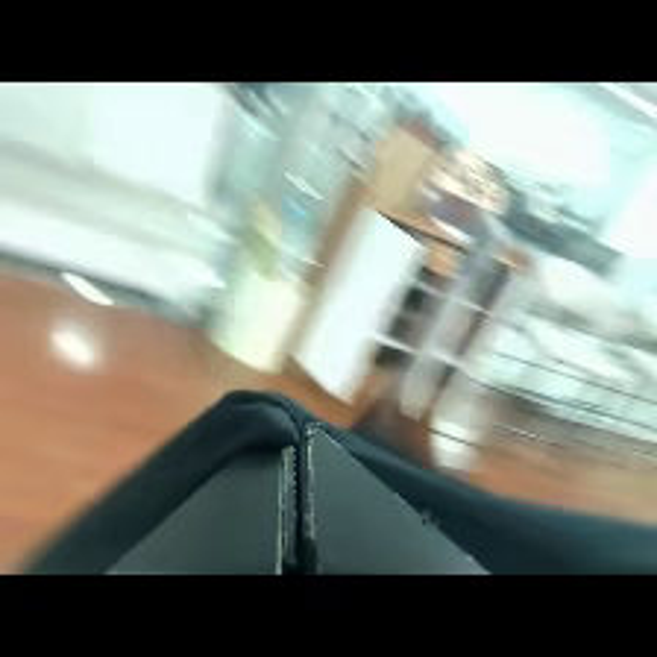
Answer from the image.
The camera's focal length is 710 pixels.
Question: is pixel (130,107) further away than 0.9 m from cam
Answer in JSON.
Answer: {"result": true}

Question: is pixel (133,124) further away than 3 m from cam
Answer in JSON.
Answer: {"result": false}

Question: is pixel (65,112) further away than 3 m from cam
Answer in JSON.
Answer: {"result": false}

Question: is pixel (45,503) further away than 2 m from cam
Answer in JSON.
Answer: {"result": false}

